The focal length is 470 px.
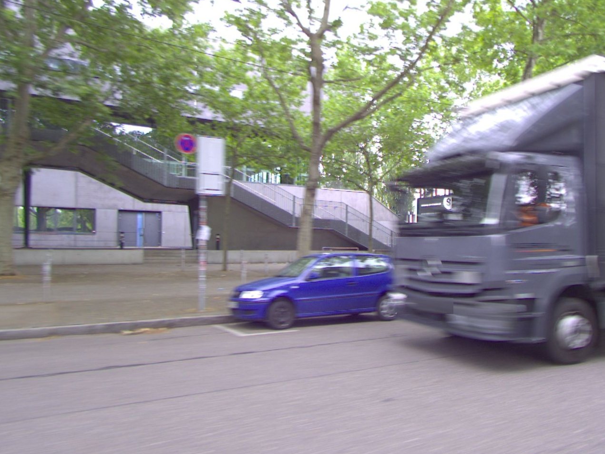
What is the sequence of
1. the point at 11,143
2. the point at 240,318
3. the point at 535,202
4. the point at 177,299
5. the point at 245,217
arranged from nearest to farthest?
the point at 535,202 < the point at 240,318 < the point at 177,299 < the point at 11,143 < the point at 245,217

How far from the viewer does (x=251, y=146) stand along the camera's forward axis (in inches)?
807

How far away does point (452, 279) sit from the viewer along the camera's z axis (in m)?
6.59

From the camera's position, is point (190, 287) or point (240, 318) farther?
point (190, 287)

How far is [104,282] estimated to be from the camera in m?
14.4

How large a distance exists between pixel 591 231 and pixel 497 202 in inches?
69.4

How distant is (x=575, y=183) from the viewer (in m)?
5.52

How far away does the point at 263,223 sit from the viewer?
93.0 ft

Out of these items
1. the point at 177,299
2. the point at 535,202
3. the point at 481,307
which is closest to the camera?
the point at 535,202

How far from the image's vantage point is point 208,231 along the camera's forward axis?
27490mm

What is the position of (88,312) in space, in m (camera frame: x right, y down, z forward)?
(-4.25, 1.64, 9.51)

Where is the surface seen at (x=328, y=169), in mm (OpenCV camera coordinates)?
(1219, -2573, 21743)

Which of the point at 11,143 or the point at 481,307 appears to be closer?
the point at 481,307

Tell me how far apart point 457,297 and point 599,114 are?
2.97m

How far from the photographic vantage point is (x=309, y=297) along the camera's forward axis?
899 cm

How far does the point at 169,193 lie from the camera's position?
2966 cm

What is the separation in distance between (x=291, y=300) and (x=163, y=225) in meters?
28.9

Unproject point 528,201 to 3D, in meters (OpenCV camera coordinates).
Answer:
(2.83, -0.31, 5.76)

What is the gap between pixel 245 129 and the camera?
21298 mm

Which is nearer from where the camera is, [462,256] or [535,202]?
[535,202]

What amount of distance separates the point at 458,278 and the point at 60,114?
18497 millimetres

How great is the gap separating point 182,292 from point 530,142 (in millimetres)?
9407

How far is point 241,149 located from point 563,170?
1751 centimetres
